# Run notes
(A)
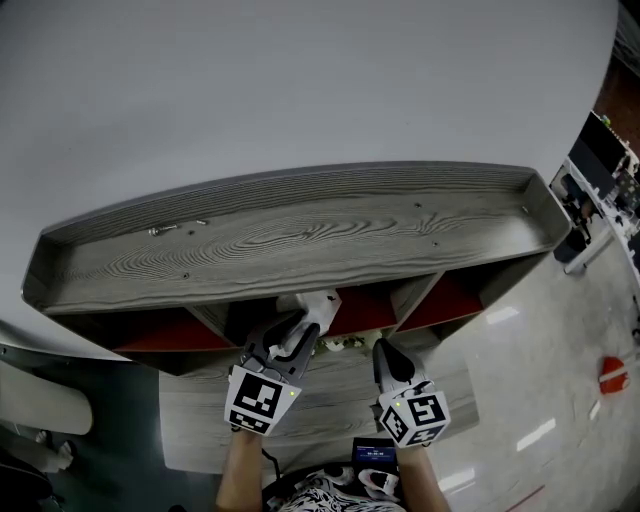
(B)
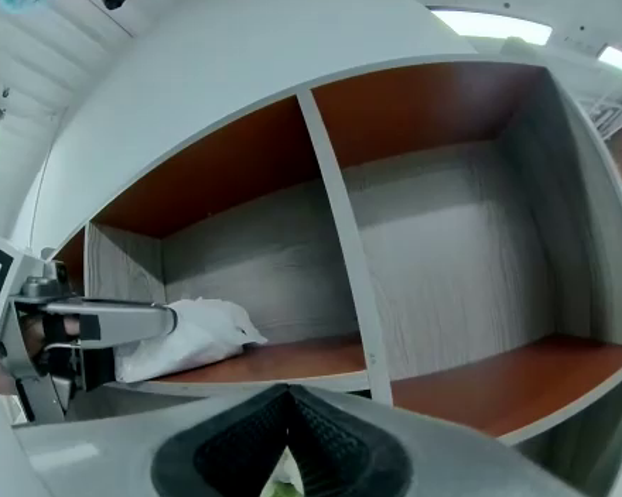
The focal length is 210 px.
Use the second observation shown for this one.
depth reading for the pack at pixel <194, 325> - 16.5 centimeters
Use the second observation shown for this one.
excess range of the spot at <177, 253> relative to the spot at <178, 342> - 15.7 centimeters
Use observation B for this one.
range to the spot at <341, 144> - 22.3 centimeters
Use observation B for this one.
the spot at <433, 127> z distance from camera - 21.0 centimeters
